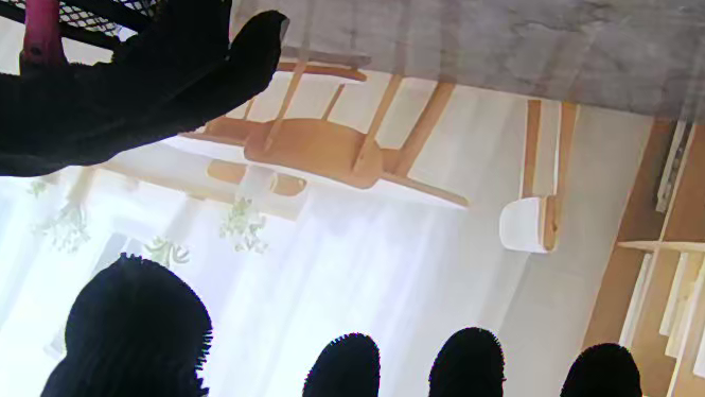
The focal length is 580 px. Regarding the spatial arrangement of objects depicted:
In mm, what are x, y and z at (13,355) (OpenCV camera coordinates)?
(-380, 180, 701)

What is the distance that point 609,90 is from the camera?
42.7 centimetres

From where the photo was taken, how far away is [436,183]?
0.525 m

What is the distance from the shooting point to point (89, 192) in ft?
2.522

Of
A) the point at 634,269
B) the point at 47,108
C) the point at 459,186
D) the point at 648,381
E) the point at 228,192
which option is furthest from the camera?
the point at 228,192

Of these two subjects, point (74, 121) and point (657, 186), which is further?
point (657, 186)

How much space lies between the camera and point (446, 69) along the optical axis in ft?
1.682

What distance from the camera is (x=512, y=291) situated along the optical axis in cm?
45.9

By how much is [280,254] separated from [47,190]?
0.395 metres

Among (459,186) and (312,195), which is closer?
(459,186)

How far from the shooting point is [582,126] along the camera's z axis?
48.5 centimetres

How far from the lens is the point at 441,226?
508 mm

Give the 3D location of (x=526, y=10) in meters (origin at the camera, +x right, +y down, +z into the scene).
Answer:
(0.102, -0.108, 0.335)

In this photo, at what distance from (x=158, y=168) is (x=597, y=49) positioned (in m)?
0.524

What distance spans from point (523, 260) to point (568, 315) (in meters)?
0.059

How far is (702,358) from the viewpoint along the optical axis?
1.249 feet

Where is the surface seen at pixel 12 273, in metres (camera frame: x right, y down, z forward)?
(-0.408, 0.094, 0.761)

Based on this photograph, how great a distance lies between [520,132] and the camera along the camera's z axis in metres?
0.509

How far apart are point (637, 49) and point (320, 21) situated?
9.85 inches

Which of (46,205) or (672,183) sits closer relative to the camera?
(672,183)

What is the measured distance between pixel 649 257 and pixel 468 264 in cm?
14.6

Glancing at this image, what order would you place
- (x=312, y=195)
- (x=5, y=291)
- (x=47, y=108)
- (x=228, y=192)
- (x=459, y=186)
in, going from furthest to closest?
1. (x=5, y=291)
2. (x=228, y=192)
3. (x=312, y=195)
4. (x=459, y=186)
5. (x=47, y=108)

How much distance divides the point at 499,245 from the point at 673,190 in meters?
0.145
